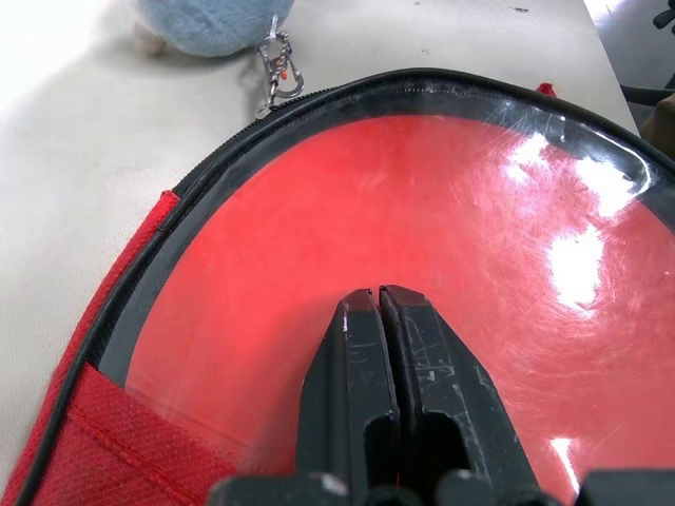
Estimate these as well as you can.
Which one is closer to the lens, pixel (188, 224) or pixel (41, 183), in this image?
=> Pixel (188, 224)
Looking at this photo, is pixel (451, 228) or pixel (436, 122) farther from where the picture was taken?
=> Pixel (436, 122)
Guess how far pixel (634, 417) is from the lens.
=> 9.9 centimetres
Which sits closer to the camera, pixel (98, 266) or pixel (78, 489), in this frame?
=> Pixel (78, 489)
